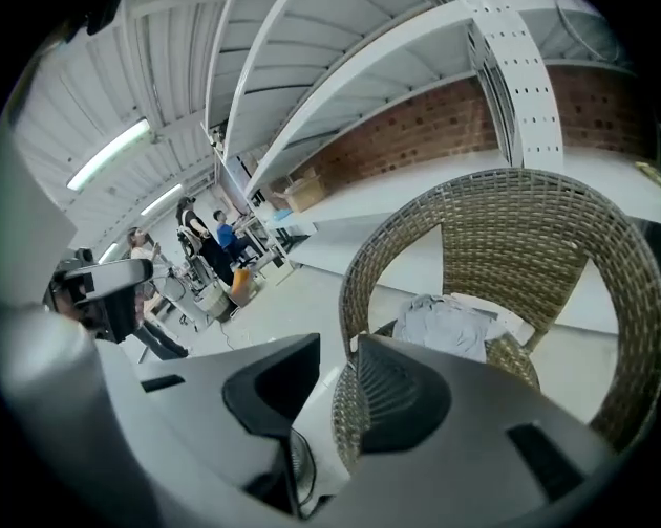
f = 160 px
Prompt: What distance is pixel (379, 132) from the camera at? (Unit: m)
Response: About 0.849 meters.

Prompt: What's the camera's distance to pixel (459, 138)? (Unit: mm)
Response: About 567 millimeters.

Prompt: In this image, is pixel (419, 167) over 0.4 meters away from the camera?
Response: Yes.

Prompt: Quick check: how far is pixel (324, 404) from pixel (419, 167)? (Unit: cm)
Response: About 131.1 centimeters.

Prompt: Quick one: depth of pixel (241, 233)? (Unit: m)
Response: About 2.706 meters.

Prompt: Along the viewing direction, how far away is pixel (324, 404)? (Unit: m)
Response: About 0.595 meters.

